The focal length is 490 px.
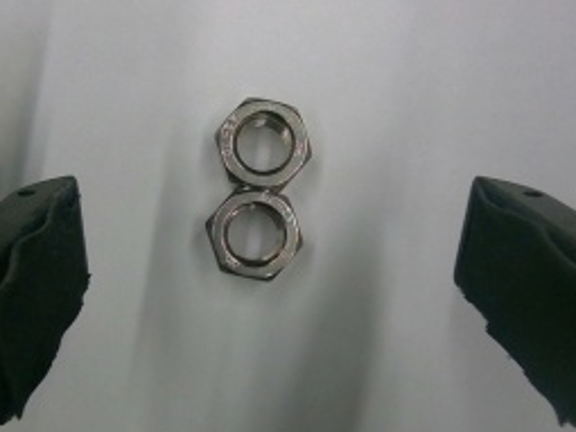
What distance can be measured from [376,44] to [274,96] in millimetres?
30

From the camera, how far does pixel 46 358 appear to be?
78 mm

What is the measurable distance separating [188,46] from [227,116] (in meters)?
0.021

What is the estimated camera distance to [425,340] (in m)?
0.130

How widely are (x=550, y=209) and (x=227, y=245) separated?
2.62 inches

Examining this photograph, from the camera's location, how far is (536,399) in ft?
0.435

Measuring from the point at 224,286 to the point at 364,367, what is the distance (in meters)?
0.042

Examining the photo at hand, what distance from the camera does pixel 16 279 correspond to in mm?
69

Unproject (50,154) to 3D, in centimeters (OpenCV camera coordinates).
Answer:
(-6.0, -1.6, 11.9)

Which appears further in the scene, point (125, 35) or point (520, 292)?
point (125, 35)

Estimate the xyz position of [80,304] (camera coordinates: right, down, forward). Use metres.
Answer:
(-0.041, 0.017, 0.092)

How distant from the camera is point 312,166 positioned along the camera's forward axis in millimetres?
128

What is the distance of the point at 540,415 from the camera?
133 millimetres

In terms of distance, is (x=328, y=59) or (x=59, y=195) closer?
(x=59, y=195)

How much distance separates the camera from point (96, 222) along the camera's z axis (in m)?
0.120

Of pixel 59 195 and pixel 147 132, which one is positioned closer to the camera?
pixel 59 195

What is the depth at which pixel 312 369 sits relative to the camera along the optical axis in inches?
4.94
